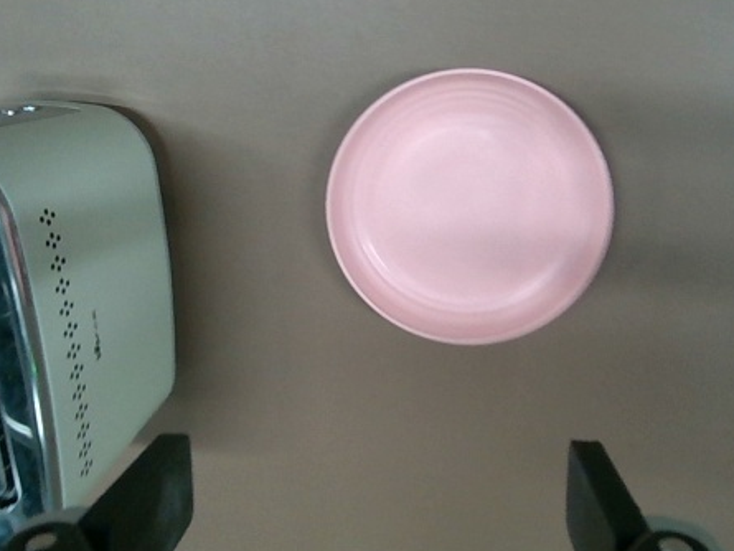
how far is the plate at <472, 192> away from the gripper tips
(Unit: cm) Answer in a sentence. The plate at <472, 192> lies roughly 31.8 cm from the fingertips.
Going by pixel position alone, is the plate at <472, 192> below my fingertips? No.
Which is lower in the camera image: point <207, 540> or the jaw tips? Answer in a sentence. In the camera image, point <207, 540> appears lower than the jaw tips.
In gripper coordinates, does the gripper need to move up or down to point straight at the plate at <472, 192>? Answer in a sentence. In the gripper's frame, the vertical direction toward the plate at <472, 192> is up.
